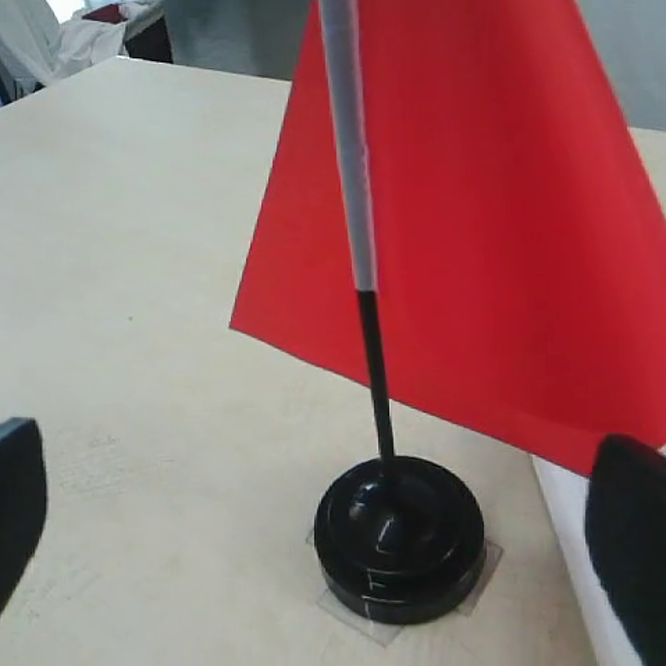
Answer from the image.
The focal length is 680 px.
(1) Looking at the image, is the red flag situated on the gripper's left or right?
1) left
2) right
Solution: 2
(2) how far is the red flag in front of gripper along the direction its pointing
1) 6 cm
2) 2 cm
3) 3 cm
Solution: 1
(3) How much higher or lower than the tool line is the red flag, as seen by the wrist camera in cm? Round it.
Solution: Up by 1 cm
